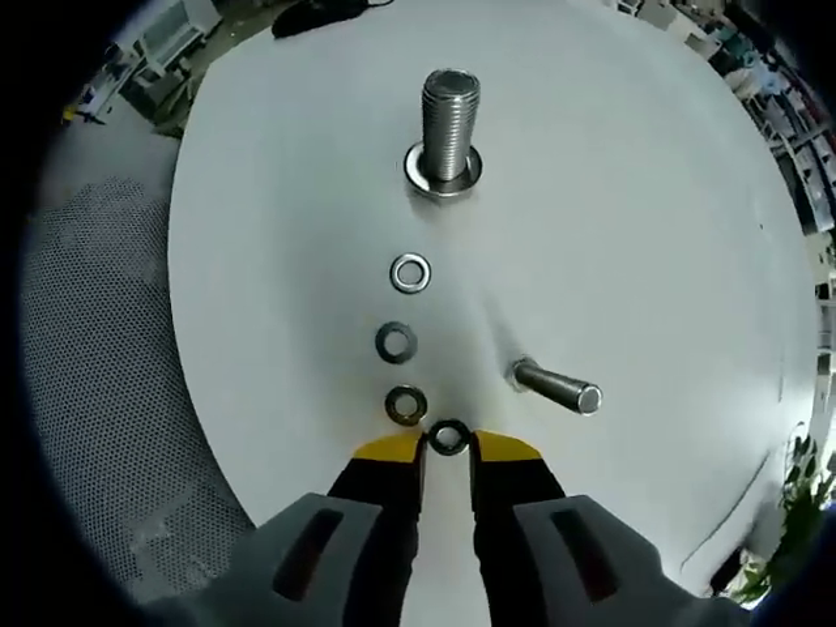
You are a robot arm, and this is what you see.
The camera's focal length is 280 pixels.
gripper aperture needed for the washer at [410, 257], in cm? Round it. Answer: 2 centimetres, roughly.
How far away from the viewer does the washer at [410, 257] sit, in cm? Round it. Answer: Looks like 12 centimetres.
